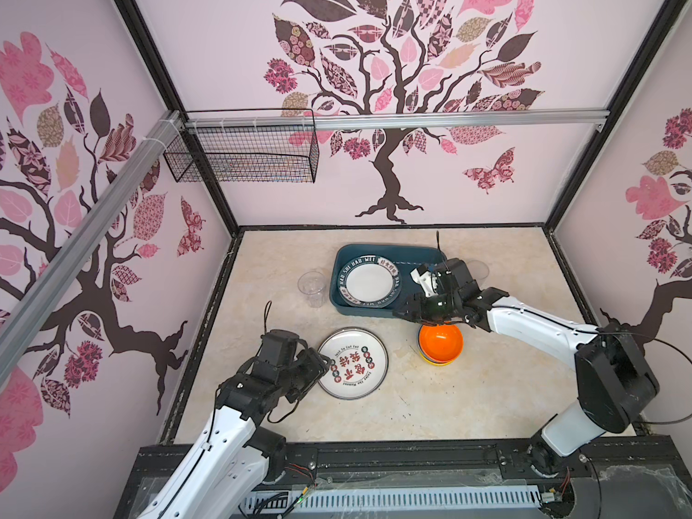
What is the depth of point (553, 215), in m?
1.221
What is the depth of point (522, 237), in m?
1.204
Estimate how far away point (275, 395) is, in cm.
57.8
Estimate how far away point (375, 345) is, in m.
0.928
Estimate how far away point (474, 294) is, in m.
0.704
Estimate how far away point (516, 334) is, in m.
0.591
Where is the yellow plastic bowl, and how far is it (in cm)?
(434, 363), 84.9 cm
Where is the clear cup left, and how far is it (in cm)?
(312, 283), 104.7 cm
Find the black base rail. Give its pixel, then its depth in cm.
(651, 478), 73.8 cm
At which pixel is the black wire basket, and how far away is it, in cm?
(193, 156), 99.6 cm
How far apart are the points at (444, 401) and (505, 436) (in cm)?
15.9
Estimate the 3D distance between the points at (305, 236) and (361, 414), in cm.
65.2
